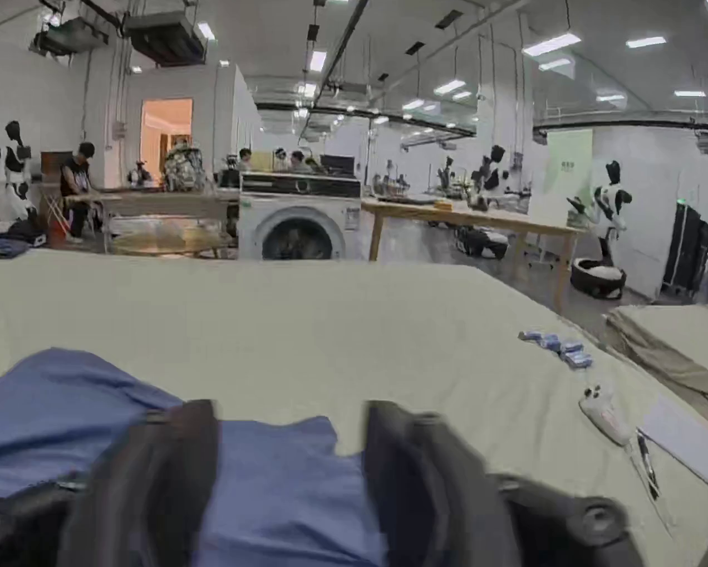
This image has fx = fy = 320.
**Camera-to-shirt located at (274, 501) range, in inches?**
10.0

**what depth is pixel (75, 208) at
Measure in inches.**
104.5

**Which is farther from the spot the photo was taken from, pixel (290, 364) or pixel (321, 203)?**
pixel (321, 203)

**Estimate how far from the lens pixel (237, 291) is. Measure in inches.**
28.7

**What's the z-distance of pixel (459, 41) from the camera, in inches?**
218.5

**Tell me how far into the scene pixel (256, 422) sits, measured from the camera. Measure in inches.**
13.5

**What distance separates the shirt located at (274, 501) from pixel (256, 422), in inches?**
4.3

